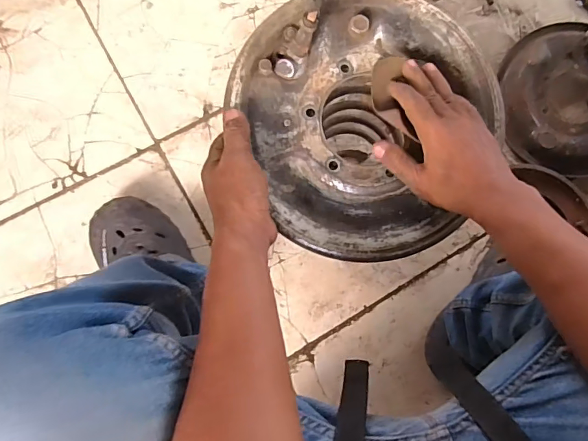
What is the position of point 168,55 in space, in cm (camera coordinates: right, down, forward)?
(-20.8, -28.3, 78.9)

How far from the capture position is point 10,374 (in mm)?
267

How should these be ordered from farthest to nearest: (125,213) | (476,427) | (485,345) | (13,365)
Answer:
(125,213) → (485,345) → (476,427) → (13,365)

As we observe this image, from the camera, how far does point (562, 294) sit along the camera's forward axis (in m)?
0.313

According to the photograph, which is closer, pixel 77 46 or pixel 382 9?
pixel 382 9

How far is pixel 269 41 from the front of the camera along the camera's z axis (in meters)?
0.435

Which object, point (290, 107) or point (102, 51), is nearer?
point (290, 107)

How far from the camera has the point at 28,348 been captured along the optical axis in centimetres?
28.1

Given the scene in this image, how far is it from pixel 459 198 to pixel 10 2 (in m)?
0.842

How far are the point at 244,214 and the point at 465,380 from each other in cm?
24.6

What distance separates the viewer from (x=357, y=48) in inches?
17.08

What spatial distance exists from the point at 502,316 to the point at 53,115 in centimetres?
74.5

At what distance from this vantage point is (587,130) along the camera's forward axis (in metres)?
0.692

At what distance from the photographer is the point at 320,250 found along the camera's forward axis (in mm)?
428

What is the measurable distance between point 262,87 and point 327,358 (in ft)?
1.451

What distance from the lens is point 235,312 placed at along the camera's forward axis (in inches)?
13.58

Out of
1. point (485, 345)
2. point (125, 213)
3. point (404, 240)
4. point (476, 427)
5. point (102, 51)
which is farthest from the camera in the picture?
point (102, 51)

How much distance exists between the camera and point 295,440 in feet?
1.034

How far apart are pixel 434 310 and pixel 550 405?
354 millimetres

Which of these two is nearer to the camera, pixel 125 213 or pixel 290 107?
pixel 290 107

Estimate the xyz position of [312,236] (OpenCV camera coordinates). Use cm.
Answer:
(2.0, 1.4, 43.1)

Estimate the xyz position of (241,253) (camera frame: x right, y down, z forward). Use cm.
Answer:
(-3.9, 2.5, 37.0)

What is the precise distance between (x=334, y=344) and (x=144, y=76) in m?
0.542
